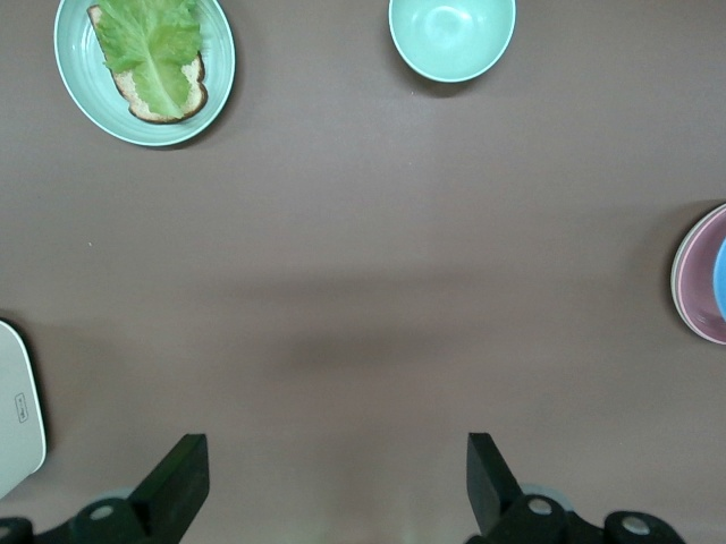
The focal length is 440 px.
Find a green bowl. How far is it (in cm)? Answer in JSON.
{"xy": [449, 40], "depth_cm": 50.5}
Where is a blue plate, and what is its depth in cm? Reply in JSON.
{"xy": [79, 56], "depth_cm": 50.0}
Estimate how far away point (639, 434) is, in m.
0.622
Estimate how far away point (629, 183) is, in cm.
55.1
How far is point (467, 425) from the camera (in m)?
0.615
